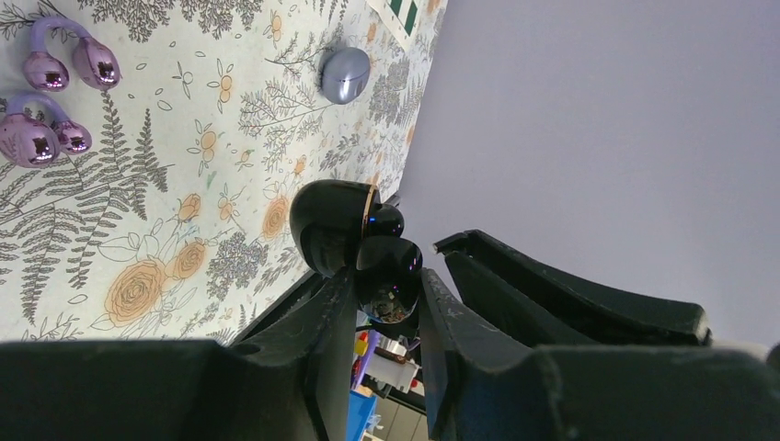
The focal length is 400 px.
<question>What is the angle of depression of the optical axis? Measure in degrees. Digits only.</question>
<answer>11</answer>
